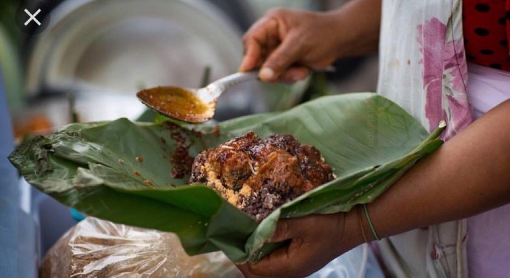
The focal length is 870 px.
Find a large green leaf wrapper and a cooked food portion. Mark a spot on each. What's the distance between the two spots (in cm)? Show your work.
Large green leaf wrapper: at (200, 209), depth ≈ 79.9 cm
Cooked food portion: at (261, 172), depth ≈ 85.0 cm
Offset in the image plane ≈ 6.6 cm
Depth offset = 85.0 - 79.9 = 5.1 cm
Total distance = √(offset in the image plane² + depth offset²) = √(6.6² + 5.1²) = 8.3 cm
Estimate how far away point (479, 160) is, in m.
0.78
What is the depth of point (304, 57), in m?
1.07
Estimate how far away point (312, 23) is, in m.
1.06
